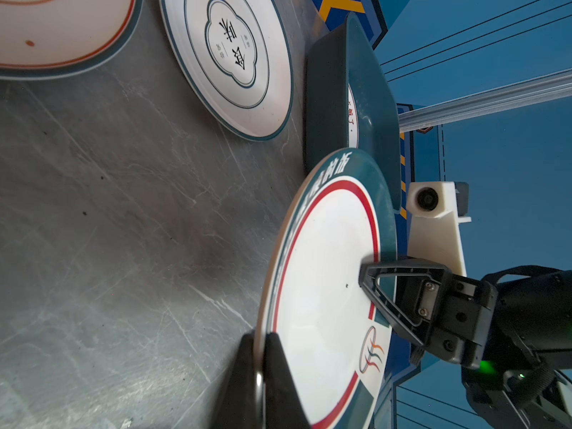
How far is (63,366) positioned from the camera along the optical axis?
0.412 ft

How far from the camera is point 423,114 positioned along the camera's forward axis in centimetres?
79.5

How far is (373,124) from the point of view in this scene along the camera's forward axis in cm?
62.4

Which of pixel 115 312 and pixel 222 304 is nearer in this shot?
pixel 115 312

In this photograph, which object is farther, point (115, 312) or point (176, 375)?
point (176, 375)

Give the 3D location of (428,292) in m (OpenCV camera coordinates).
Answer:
(0.118, 0.062, 0.218)

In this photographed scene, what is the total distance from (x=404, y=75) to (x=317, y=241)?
681mm

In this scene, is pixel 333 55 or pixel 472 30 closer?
pixel 333 55

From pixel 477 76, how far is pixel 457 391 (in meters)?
0.760

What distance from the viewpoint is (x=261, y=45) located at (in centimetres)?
27.8

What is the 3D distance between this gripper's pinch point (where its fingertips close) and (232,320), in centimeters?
15.5

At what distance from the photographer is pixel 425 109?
789 millimetres

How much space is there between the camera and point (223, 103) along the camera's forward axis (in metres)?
0.223

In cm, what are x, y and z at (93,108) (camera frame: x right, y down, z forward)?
(-12.4, -6.4, 14.1)

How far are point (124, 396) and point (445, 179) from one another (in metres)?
0.872

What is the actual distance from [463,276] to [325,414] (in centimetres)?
15.7

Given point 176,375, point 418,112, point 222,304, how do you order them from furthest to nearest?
point 418,112 > point 222,304 > point 176,375

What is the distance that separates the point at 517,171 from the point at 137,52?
877 mm

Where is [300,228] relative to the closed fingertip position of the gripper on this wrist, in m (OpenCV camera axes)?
(0.018, -0.043, 0.029)

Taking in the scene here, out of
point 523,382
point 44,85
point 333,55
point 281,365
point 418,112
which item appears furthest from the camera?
point 418,112

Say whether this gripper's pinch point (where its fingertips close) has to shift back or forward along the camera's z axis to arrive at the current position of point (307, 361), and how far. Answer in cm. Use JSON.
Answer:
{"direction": "forward", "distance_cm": 5.2}

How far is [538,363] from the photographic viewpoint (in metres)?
0.240

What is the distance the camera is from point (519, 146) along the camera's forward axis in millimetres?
695

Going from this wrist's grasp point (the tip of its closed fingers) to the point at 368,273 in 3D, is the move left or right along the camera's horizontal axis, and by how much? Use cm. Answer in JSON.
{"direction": "right", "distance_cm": 7.4}

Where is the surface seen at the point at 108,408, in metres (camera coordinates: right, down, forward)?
(-0.114, 0.117, 0.144)

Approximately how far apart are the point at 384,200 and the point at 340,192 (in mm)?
68

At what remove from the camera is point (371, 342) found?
8.48 inches
